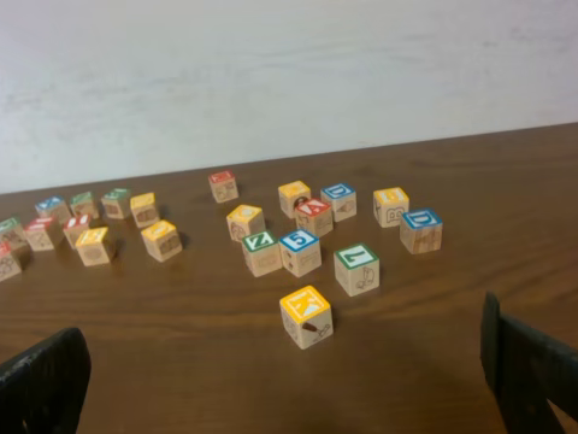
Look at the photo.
Comparing point x=17, y=377 and point x=235, y=89, the smaller distance from the camera belongs to point x=17, y=377.
The distance of point x=17, y=377 from point x=512, y=380 is about 10.0 cm.
The real-world distance between point x=562, y=229 and point x=565, y=110 is approximately 30.7 cm.
In this photo, of point x=387, y=346 and point x=7, y=193, the more distant one is point x=7, y=193.
The range from the camera to point x=565, y=110 is 59.5 cm.
Point x=387, y=346 lies at a distance from point x=7, y=193 of about 67.7 cm.
The camera is separated from point x=512, y=380 by 8.5 cm.
The camera is separated from point x=562, y=229 by 38.9 cm.
